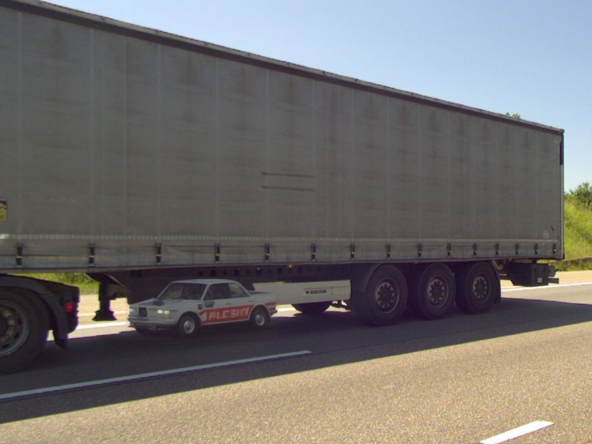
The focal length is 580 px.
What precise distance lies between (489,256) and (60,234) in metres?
7.85

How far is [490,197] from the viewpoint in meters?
11.2

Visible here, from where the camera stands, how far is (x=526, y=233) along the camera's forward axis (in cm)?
1192

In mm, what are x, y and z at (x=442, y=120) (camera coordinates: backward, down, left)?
(-10524, -1806, -2707)

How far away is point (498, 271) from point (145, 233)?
24.2 feet

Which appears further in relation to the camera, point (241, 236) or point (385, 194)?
point (385, 194)

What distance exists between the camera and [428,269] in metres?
10.3

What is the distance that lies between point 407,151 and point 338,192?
1.72 metres

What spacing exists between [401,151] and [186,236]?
4.16 metres

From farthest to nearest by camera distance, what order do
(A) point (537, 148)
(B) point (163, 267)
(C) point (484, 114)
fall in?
(A) point (537, 148) → (C) point (484, 114) → (B) point (163, 267)

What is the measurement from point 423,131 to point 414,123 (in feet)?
0.88

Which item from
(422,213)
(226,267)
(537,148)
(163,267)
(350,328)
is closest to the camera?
(163,267)

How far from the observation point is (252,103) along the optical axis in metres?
8.27

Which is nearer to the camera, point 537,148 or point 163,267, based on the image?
point 163,267

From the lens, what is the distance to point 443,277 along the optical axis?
34.8 ft

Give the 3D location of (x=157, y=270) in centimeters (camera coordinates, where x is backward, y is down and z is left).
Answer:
(-803, 63, 184)

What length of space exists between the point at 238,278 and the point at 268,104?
2.48 metres

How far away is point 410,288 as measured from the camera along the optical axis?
10354 millimetres

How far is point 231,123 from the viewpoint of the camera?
8.07 metres

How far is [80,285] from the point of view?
7702 mm

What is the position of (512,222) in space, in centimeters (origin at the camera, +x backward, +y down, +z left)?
(-1169, 0, -452)

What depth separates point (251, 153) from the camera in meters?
8.24

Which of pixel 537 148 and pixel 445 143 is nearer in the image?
pixel 445 143
